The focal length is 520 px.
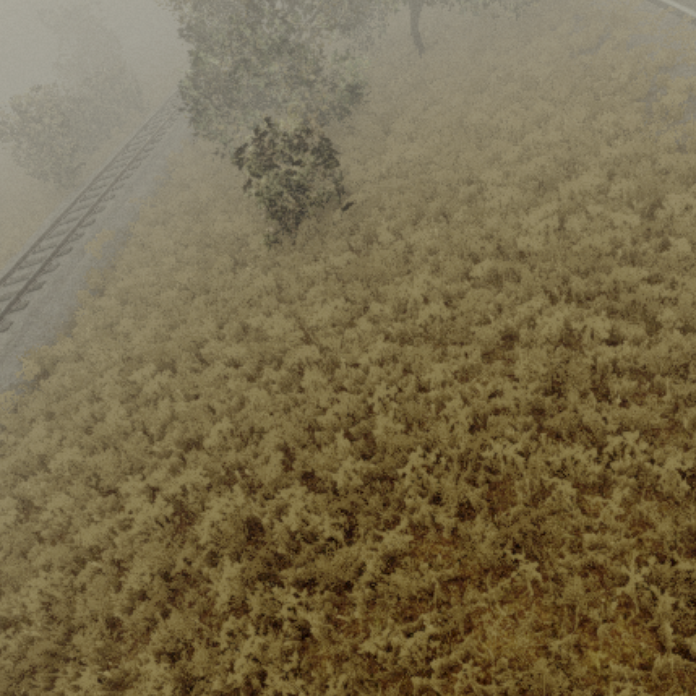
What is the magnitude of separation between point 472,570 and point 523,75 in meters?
16.0

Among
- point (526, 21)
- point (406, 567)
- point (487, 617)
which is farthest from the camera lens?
point (526, 21)

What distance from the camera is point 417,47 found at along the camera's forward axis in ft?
77.2

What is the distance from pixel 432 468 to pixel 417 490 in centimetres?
58

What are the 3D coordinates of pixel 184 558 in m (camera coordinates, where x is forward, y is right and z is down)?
(7.97, -2.44, 3.22)

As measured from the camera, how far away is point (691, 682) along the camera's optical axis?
15.1 ft

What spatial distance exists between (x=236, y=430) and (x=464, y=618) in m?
5.61

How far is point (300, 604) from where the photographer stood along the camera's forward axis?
685cm

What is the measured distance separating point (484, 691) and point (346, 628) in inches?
74.7

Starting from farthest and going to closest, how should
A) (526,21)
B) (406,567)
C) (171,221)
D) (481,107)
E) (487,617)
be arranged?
1. (526,21)
2. (171,221)
3. (481,107)
4. (406,567)
5. (487,617)

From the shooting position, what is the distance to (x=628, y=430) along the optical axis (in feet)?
22.3

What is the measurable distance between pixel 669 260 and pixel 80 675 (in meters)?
10.9

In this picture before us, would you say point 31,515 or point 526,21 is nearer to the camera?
point 31,515

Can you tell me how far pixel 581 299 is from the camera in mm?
9135

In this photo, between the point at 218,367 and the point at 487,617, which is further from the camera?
the point at 218,367

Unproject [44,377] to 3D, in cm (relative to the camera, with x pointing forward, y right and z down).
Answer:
(1380, -746, 79)

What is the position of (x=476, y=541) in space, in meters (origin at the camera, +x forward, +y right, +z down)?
(6.13, 1.60, 2.39)

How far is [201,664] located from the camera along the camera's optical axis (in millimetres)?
6403

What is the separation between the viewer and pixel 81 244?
1911 cm

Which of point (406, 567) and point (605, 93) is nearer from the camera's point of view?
point (406, 567)

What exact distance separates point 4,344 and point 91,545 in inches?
334

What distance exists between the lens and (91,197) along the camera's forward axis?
23081 mm
